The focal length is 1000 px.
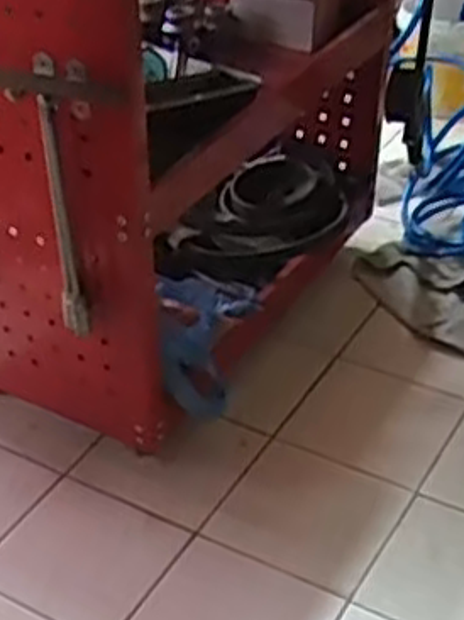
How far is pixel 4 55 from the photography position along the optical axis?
103.9 centimetres

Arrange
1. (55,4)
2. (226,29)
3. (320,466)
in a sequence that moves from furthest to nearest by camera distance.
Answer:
1. (226,29)
2. (320,466)
3. (55,4)

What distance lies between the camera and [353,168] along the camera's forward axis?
1.79 metres

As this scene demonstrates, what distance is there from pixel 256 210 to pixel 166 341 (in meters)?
0.51

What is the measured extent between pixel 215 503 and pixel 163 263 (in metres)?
0.45

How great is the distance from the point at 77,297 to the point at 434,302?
75.2 centimetres

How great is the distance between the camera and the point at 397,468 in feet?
4.48

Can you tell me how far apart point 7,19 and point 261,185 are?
0.76m

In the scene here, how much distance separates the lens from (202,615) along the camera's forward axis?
1142 mm

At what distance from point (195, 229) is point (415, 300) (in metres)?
0.38

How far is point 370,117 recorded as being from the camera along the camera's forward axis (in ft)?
5.69

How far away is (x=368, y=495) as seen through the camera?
4.354ft

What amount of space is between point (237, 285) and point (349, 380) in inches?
8.66

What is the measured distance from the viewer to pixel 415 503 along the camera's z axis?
1304mm

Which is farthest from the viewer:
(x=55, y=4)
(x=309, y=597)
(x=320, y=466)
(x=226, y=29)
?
(x=226, y=29)

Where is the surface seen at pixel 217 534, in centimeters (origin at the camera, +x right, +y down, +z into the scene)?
(-1.8, 28.5, 125.9)

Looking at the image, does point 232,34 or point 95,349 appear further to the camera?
point 232,34

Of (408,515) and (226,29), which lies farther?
(226,29)

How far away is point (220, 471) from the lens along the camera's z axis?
134.4 cm

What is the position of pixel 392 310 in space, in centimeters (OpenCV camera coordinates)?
(25.5, 0.4, 166.3)

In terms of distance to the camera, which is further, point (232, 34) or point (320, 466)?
point (232, 34)

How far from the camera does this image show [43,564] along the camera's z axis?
118.6 cm

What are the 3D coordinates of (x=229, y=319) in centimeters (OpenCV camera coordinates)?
(-0.5, 1.4, 142.5)
